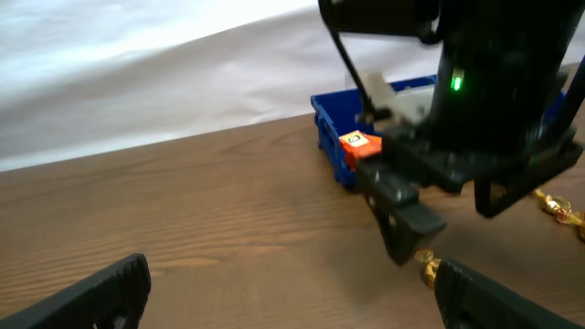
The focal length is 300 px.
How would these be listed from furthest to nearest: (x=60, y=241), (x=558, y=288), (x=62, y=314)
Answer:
(x=60, y=241)
(x=558, y=288)
(x=62, y=314)

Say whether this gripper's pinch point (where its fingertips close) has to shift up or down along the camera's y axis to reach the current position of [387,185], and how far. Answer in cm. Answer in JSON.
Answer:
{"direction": "up", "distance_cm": 2.3}

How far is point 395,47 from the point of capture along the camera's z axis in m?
0.581

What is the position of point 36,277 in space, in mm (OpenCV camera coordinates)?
(-289, 130, 339)

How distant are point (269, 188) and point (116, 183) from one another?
10.74 inches

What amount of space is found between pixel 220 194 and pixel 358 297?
0.244 metres

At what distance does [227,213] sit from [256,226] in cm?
5.1

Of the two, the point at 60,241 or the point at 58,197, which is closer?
the point at 60,241

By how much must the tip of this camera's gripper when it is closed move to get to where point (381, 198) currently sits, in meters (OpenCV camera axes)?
(0.060, -0.014, 0.094)

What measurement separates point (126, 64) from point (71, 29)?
0.097 meters

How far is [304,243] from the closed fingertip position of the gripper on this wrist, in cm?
23.8

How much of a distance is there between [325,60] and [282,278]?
431mm

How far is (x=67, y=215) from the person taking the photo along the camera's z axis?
0.438 meters

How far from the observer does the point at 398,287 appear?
0.267 metres

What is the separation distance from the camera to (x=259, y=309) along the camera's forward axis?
269 millimetres

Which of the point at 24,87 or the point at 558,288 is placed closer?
the point at 558,288

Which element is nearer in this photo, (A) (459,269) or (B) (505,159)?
(A) (459,269)

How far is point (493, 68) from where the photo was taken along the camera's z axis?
0.146m

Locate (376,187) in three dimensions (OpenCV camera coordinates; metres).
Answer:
(0.058, 0.014, 0.191)

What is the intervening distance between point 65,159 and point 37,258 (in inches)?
12.36

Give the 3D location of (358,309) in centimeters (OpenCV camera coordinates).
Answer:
(6.3, 12.5, 25.5)

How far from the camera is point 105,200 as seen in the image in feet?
1.496

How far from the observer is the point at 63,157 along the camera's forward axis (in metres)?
0.613

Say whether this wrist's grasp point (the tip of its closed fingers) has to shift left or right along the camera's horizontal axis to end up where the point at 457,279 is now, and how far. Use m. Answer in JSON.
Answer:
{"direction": "right", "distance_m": 0.047}

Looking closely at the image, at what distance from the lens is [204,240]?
0.355 m

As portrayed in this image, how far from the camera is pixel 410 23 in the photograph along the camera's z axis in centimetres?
15.6

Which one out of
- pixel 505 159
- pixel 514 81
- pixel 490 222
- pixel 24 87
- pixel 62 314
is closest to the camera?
pixel 62 314
